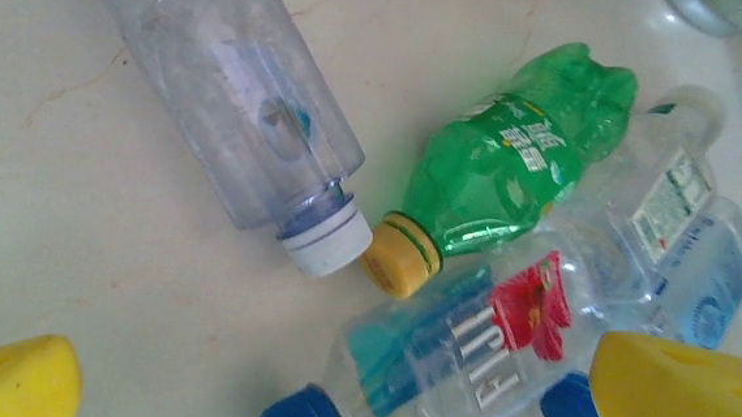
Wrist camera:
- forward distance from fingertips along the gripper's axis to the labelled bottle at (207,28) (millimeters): 97
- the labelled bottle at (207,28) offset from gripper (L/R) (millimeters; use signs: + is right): -40
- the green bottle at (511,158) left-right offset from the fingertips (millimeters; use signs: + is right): 73
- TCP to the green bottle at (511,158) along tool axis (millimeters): 119
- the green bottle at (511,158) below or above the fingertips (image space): above
